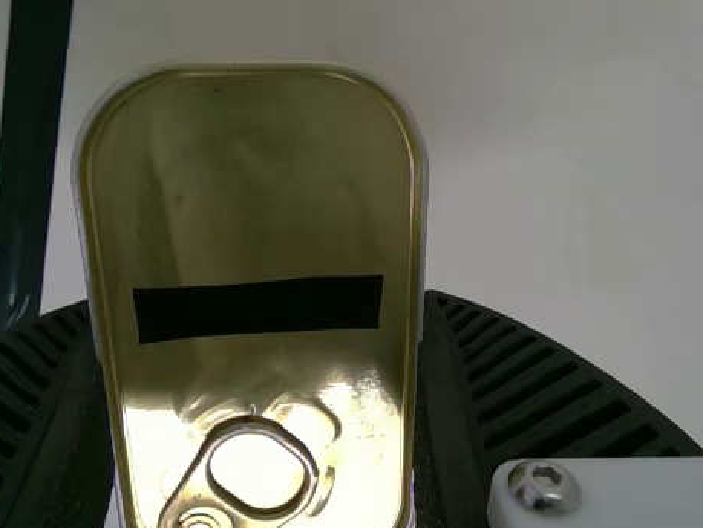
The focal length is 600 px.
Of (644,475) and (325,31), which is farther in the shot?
(325,31)

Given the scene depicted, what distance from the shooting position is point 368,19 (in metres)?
0.19

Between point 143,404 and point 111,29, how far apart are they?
0.441 ft

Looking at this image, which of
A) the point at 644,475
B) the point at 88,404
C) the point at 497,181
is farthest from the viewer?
the point at 497,181

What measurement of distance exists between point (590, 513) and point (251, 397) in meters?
0.06

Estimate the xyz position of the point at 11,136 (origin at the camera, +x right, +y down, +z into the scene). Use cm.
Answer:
(-10.8, -4.1, 18.5)

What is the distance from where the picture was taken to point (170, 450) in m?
0.10

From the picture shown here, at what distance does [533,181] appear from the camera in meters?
0.21

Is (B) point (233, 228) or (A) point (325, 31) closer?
(B) point (233, 228)

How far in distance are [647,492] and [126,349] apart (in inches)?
3.00

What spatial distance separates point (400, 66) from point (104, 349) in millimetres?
140

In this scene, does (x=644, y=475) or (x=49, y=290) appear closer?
(x=644, y=475)

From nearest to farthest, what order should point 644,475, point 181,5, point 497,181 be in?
1. point 644,475
2. point 181,5
3. point 497,181

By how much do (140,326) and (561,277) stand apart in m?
0.17

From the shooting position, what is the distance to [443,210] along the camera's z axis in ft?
0.69

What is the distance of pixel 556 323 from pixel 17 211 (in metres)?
0.19

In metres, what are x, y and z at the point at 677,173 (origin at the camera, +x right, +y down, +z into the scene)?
(0.115, -0.032, 0.218)

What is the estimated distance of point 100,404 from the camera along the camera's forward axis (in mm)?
95

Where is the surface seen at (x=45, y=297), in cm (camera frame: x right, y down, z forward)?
(-10.3, 1.1, 19.5)

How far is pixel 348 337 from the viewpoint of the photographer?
0.340 ft

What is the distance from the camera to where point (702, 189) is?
8.69 inches

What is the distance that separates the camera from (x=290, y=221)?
98mm

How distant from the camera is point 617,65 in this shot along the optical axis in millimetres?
208
